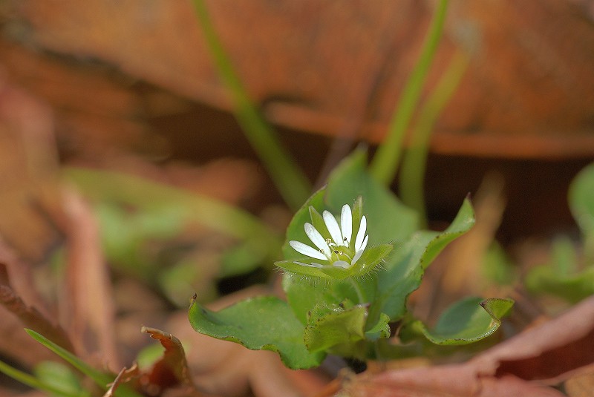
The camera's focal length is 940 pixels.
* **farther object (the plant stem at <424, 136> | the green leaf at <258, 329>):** plant stem
